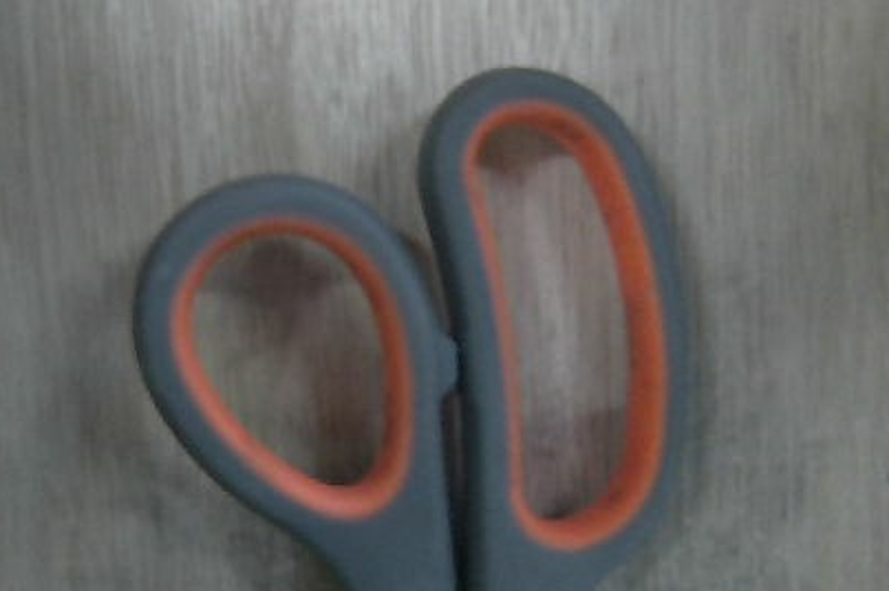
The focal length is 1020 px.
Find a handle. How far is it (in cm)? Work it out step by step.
Position in the image: (534, 565)
Edge pixels: (465, 425), (684, 403)
Size in the image = √((684 - 465)² + (425 - 403)²) = 220 px
True size ≈ 3.4 cm
Distance = focal length × true size / size in the image = 1020 × 3.4 / 220 = 15.8 cm
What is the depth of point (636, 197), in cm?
14.8
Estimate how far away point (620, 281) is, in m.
0.15
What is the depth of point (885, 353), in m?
0.16
